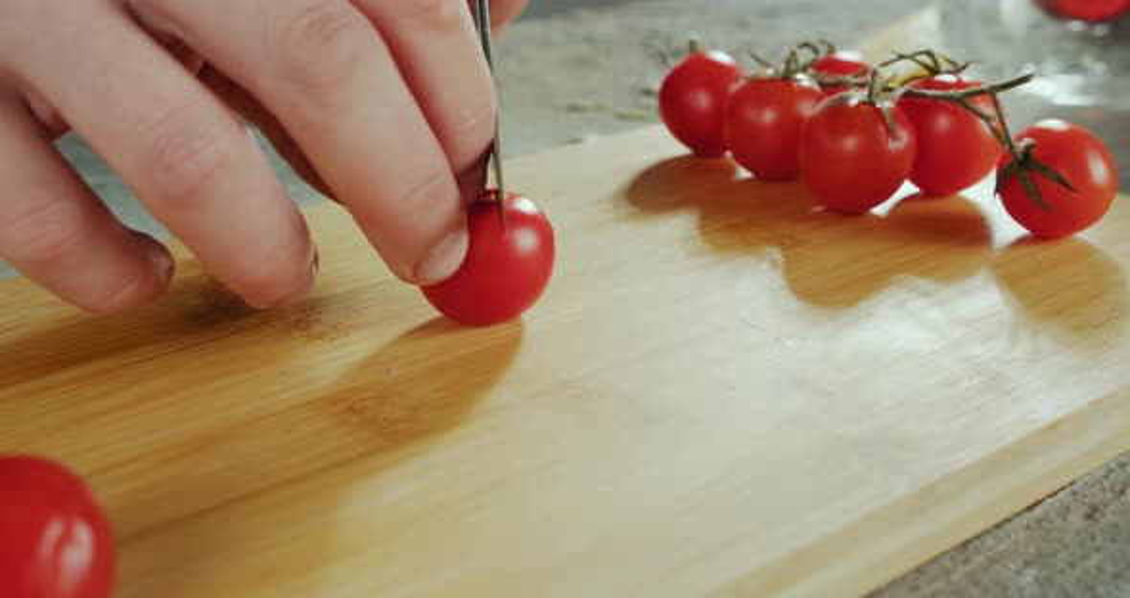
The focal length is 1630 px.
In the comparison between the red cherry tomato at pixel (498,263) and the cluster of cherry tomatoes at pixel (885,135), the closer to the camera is the red cherry tomato.
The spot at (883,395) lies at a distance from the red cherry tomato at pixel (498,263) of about 79 millimeters.
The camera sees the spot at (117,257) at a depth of 291 millimeters.
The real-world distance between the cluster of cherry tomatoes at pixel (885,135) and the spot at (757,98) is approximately 42 millimeters.
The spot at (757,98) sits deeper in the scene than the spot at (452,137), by 120 millimeters.
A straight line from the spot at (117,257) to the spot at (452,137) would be 64 millimeters long.
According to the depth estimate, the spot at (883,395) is 302 millimeters from the camera.
